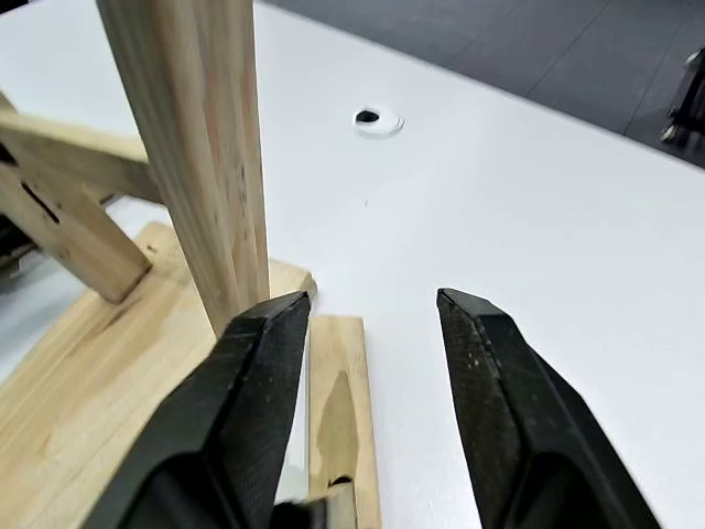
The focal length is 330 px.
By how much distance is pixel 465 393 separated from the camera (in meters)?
0.07

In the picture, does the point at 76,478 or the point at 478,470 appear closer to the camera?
the point at 478,470

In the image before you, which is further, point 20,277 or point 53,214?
point 20,277

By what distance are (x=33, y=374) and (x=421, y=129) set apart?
39.5cm

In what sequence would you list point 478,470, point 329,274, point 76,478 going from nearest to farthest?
1. point 478,470
2. point 76,478
3. point 329,274

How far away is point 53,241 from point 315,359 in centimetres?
16.9

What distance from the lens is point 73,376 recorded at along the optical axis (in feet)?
0.72

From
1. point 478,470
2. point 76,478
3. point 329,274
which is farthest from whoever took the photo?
point 329,274

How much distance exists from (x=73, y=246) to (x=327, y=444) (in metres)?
0.19

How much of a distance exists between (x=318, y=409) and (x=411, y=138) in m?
0.29

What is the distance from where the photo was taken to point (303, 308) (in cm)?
9.2

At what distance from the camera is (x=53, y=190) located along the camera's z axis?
18.4cm

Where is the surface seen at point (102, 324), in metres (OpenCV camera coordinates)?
(-0.184, 0.031, 0.237)

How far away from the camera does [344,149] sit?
35.8 cm

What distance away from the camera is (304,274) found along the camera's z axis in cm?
25.6

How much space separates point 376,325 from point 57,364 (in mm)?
217

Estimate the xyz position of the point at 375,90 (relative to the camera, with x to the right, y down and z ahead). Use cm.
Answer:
(1.4, -23.5, 41.5)

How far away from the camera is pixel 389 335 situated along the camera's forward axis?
0.24m

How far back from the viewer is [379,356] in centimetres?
23.5

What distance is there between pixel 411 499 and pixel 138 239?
10.88 inches

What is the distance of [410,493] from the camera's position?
19.1 cm

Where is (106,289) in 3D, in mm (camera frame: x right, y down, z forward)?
(-178, 6, 231)
